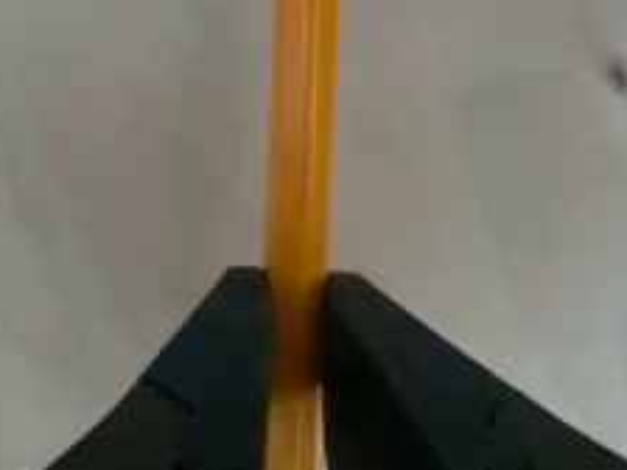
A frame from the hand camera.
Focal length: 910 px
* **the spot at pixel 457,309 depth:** 13.6 cm
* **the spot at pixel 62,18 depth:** 12.1 cm
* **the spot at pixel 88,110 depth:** 12.4 cm
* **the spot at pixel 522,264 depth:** 13.5 cm
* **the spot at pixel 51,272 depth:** 13.0 cm
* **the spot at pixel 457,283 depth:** 13.5 cm
